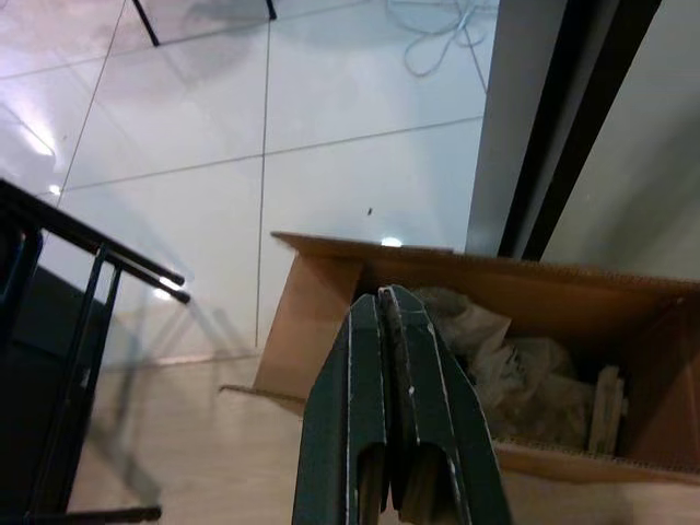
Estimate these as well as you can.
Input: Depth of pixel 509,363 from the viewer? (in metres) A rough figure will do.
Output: 0.58 m
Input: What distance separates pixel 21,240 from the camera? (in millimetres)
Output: 618 mm
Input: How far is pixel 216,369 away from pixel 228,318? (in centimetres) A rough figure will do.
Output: 10 cm
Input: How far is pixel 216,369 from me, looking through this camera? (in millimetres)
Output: 829 mm
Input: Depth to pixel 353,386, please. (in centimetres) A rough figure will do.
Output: 7 cm
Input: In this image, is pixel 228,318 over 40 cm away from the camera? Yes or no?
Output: yes
